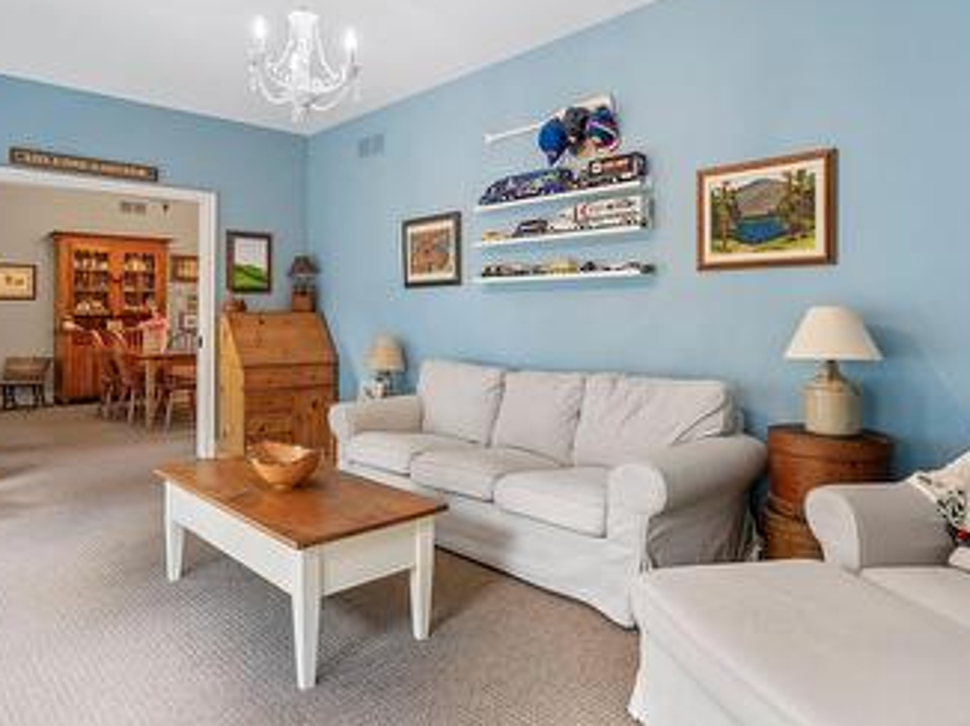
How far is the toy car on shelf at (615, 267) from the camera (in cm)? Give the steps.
Opposite edges: (576, 268), (655, 268)
Actual size ≈ 41.7 cm
Size in the image = 655 - 576 = 79 px
Focal length ≈ 660 px
Depth = focal length * actual size / size in the image = 660 * 41.7 / 79 = 348.4 cm
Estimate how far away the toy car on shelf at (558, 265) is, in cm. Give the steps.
Opposite edges: (539, 267), (581, 266)
Actual size ≈ 24.0 cm
Size in the image = sqrt((581 - 539)^2 + (267 - 266)^2) = 42 px
Depth = focal length * actual size / size in the image = 660 * 24.0 / 42 = 377.1 cm
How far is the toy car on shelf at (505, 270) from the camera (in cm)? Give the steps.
Opposite edges: (479, 272), (539, 269)
Actual size ≈ 37.4 cm
Size in the image = sqrt((539 - 479)^2 + (272 - 269)^2) = 60 px
Depth = focal length * actual size / size in the image = 660 * 37.4 / 60 = 411.4 cm
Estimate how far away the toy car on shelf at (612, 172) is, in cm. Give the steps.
Opposite edges: (577, 174), (648, 164)
Actual size ≈ 38.7 cm
Size in the image = sqrt((648 - 577)^2 + (174 - 164)^2) = 72 px
Depth = focal length * actual size / size in the image = 660 * 38.7 / 72 = 354.8 cm
